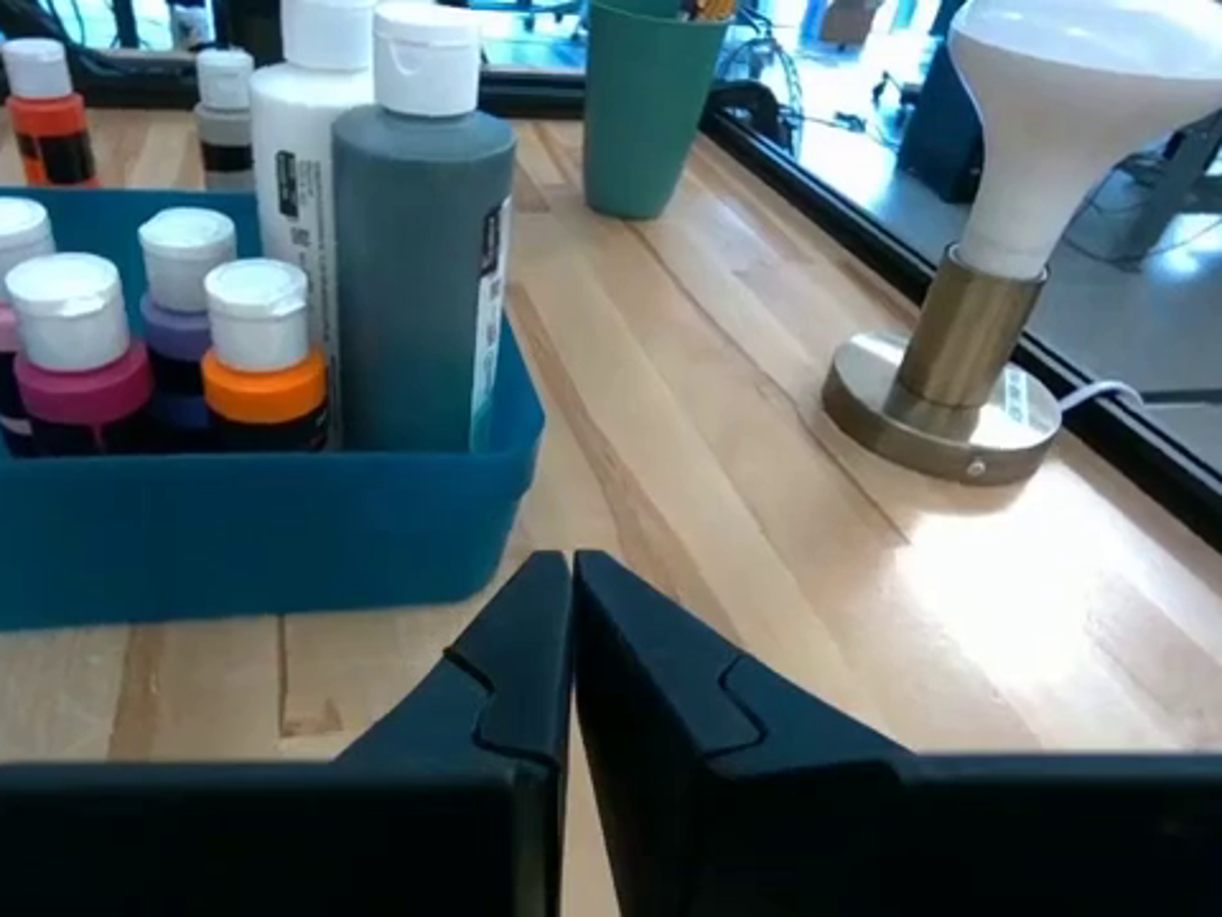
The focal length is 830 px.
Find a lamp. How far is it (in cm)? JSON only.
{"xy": [1090, 72], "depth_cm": 25.5}
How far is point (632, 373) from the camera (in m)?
0.393
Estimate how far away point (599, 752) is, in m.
0.090
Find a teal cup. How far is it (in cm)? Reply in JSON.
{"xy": [650, 54], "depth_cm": 47.6}
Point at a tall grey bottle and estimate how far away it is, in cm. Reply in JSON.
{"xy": [423, 154], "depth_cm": 20.3}
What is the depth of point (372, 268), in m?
0.223
